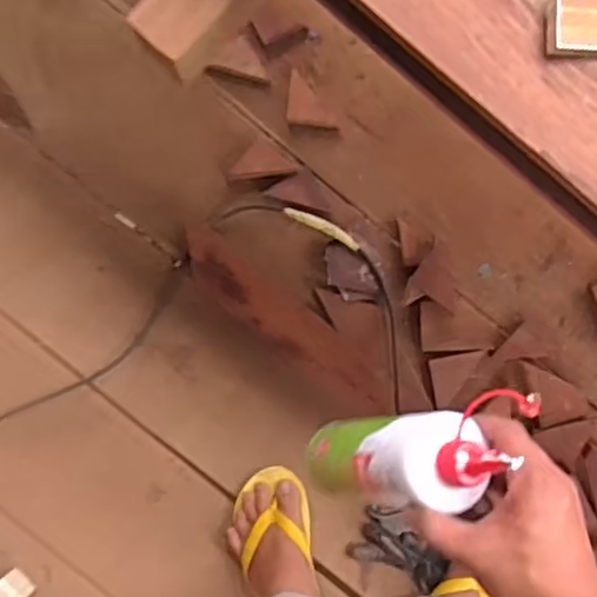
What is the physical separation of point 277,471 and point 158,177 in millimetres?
395

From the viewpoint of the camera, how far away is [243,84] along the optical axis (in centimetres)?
94.6

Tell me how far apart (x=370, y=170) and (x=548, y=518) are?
0.591m

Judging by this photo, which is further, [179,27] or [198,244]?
[198,244]

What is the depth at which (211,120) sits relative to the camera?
0.941 metres

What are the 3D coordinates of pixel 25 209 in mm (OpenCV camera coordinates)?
(-337, -107, 943)

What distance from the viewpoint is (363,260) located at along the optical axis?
3.106 feet

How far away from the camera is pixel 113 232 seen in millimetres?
945

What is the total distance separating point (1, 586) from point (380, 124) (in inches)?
28.76

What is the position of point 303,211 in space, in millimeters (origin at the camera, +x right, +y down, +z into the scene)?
(5, -103, 934)

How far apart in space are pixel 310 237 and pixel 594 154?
0.502 metres

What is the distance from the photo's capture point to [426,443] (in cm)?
48.6

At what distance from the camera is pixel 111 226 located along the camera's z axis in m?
0.945

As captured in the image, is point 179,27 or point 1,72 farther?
point 1,72

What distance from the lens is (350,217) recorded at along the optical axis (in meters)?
0.941

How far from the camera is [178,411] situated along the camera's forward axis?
37.79 inches

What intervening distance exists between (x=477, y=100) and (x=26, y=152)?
65.2 centimetres

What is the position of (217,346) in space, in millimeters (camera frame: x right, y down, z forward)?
(-103, 63, 949)

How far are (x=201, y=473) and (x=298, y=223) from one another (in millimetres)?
342

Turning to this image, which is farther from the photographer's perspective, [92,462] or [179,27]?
[92,462]

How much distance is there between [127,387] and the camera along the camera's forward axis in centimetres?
95.5
